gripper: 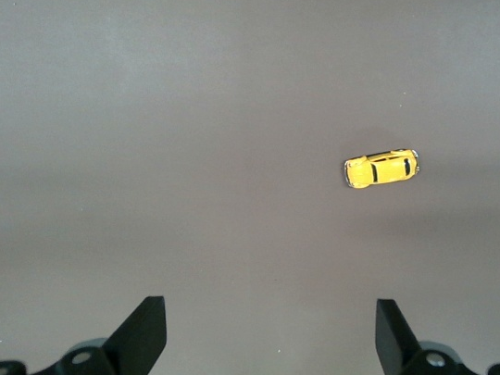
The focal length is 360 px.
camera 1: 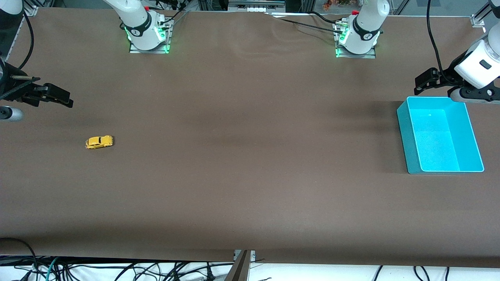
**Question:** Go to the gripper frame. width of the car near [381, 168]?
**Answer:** 4.9 cm

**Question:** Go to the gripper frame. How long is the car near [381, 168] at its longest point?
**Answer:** 11.1 cm

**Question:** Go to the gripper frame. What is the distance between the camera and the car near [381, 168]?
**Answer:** 53.2 cm

